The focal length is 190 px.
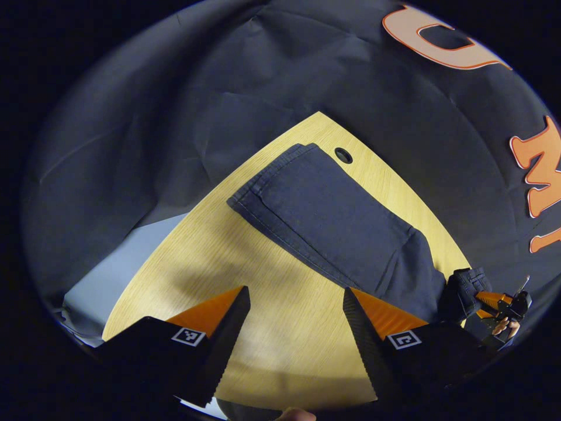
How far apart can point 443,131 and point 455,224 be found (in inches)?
16.55

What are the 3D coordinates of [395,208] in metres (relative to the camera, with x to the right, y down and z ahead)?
(0.295, -0.008, 0.418)

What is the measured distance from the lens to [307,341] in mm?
210

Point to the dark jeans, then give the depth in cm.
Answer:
(334, 225), 31.4 cm

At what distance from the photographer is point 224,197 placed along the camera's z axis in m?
0.266

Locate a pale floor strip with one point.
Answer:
(100, 275)

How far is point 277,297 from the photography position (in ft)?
0.752

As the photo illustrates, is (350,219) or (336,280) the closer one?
(336,280)

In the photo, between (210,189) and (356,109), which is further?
(210,189)

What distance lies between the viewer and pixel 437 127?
0.307 meters

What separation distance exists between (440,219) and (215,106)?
0.897 meters

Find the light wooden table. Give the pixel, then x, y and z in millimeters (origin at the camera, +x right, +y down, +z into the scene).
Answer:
(200, 269), at (-104, 84, 212)

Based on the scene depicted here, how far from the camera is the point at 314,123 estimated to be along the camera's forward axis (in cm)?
44.6

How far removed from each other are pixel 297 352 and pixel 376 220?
32.5 centimetres

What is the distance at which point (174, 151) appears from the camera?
0.558m

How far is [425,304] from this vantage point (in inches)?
11.28

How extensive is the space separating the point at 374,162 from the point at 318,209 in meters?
0.299

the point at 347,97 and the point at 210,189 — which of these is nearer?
the point at 347,97

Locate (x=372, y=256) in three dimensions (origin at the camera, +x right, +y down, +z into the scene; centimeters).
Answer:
(17.2, 10.0, 31.2)

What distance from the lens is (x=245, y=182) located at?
0.933ft
